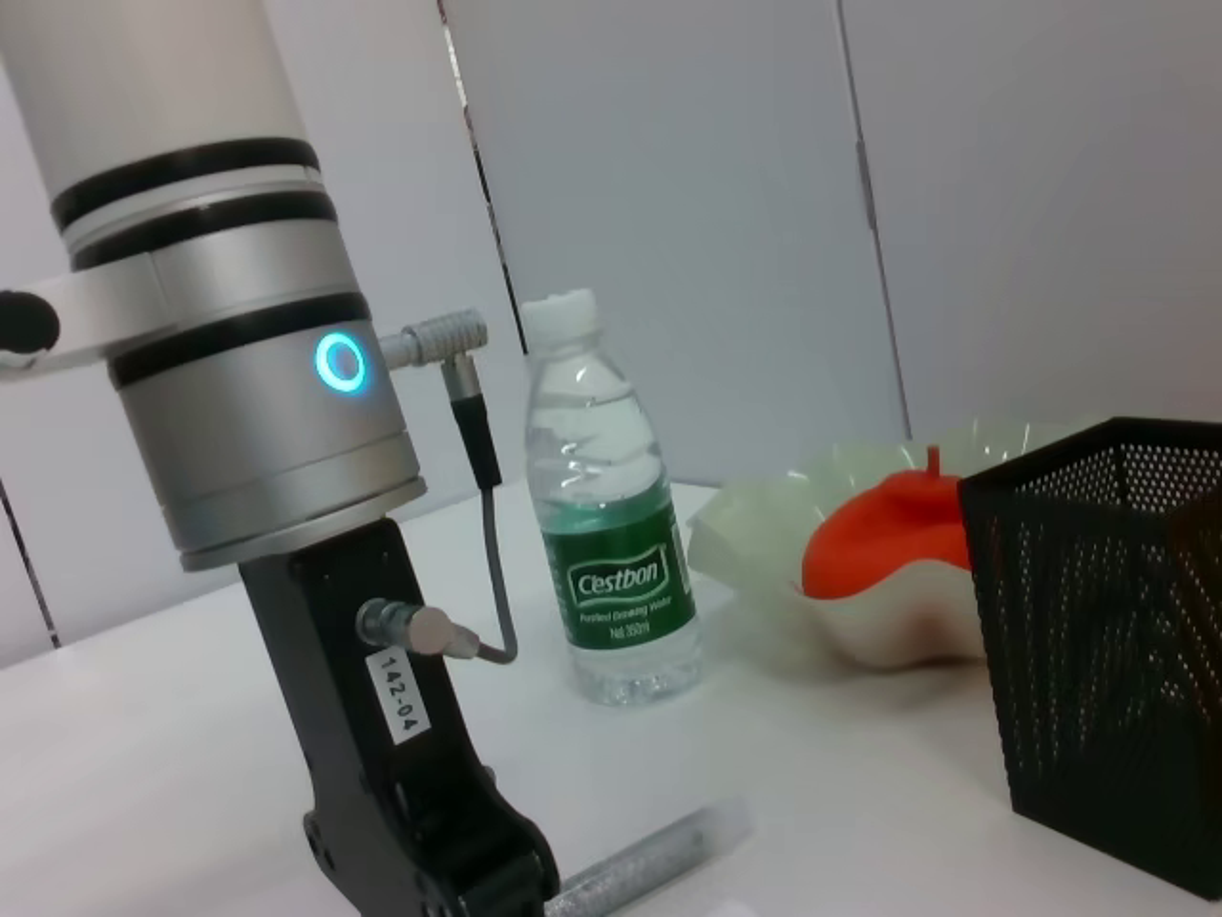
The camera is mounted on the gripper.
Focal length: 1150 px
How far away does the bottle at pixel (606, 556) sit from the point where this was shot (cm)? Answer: Looks like 48.4 cm.
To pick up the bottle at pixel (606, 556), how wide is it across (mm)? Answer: Best guess: 59 mm.
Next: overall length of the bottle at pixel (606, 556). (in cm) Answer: 17.8 cm or so.
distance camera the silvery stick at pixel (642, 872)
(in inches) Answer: That's 14.5 in.
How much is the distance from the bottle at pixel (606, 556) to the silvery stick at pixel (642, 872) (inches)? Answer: It comes to 5.8 in.
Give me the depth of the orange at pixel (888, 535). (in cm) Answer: It's roughly 47.9 cm from the lens.
